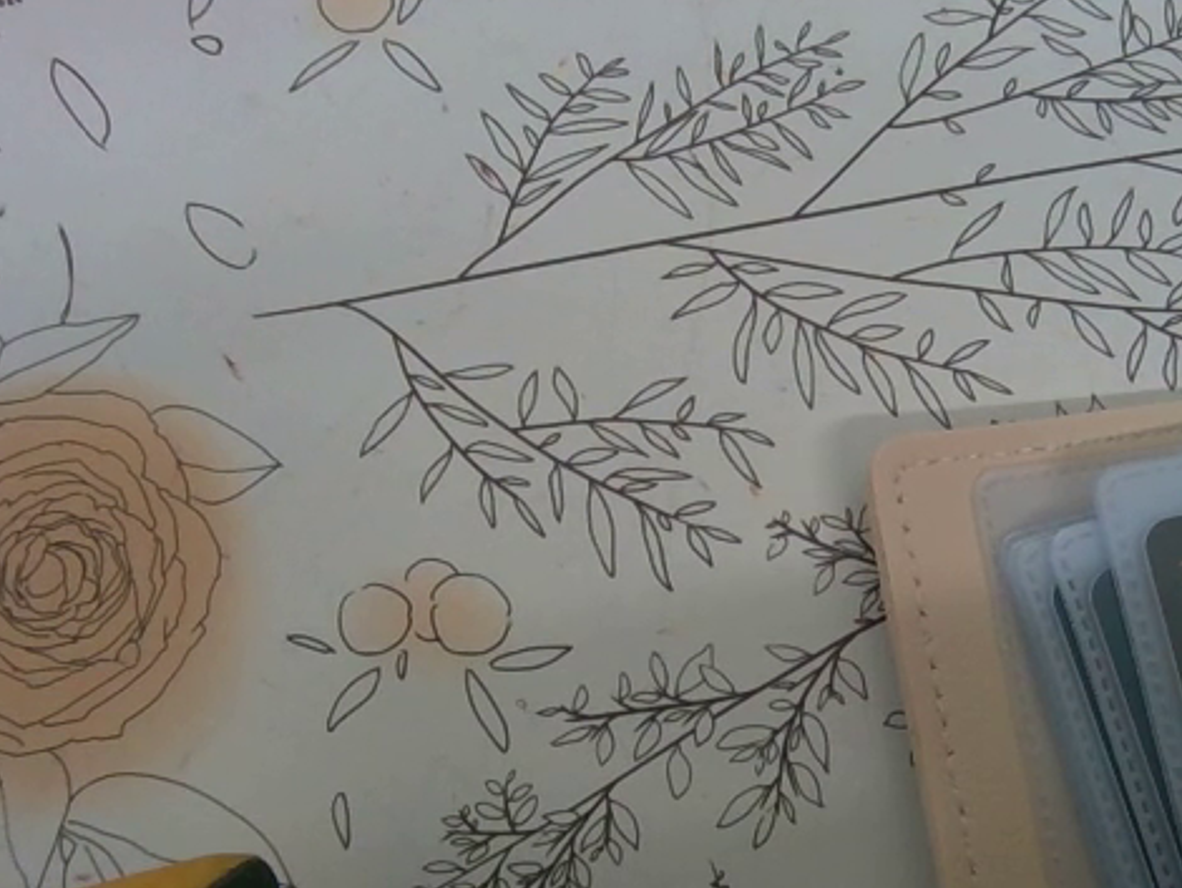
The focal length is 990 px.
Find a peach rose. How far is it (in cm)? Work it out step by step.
Position in the image: (71, 569)
Edges: (96, 391), (96, 740)
Size in pixels = 740 − 391 = 349 px
True size ≈ 4.0 cm
Depth = focal length × true size / size in pixels = 990 × 4.0 / 349 = 11.3 cm
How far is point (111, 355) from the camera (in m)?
0.11
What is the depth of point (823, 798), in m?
0.11
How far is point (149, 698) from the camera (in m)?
0.11
